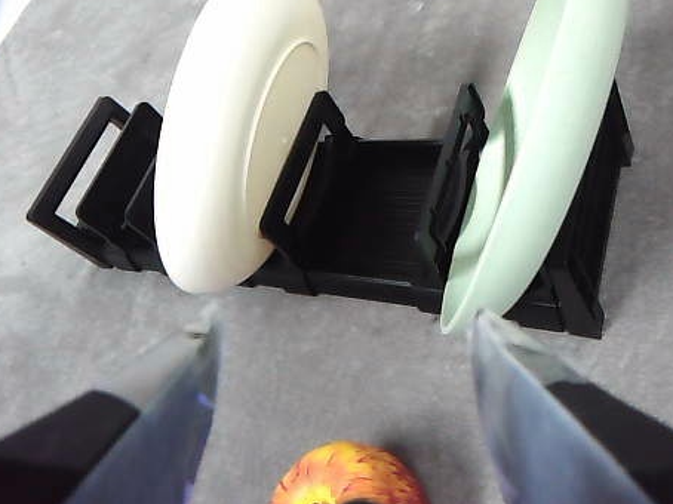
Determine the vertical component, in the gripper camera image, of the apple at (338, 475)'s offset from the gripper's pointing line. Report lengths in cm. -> down 14.6 centimeters
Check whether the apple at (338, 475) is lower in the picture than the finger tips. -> yes
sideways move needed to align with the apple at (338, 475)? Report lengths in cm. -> left 0.4 centimeters
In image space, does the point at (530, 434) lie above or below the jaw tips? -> below
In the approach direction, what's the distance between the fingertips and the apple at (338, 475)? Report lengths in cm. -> 11.4 centimeters
